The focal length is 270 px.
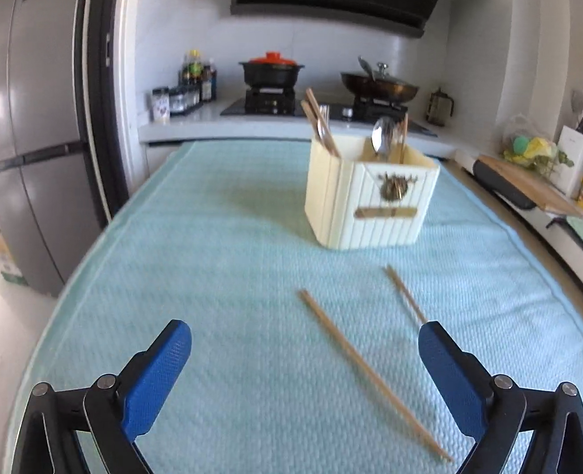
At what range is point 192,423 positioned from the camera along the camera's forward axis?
0.17 meters

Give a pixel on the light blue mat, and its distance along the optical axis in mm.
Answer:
(217, 306), 271 mm

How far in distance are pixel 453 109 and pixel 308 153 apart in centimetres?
88.9

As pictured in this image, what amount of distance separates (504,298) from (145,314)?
0.45 meters

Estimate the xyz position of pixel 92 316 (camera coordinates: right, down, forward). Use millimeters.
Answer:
(-222, 86, 235)

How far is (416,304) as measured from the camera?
0.28m

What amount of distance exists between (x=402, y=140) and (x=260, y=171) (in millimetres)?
294

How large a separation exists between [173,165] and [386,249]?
0.49 metres

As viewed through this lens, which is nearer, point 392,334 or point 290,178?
point 392,334

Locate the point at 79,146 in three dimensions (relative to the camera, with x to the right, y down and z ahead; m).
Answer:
(-0.671, -0.289, 0.638)

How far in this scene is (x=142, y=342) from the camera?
0.22m

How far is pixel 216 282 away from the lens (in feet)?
0.98

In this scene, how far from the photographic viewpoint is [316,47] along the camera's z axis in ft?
3.42

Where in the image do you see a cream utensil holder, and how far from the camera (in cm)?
(370,200), 31.8 cm

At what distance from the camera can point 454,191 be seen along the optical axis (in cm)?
57.6

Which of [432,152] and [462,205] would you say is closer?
[462,205]

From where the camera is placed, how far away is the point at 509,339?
234 millimetres

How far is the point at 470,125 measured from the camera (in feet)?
3.02

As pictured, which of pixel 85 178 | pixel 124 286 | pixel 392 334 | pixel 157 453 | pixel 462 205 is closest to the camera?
pixel 157 453
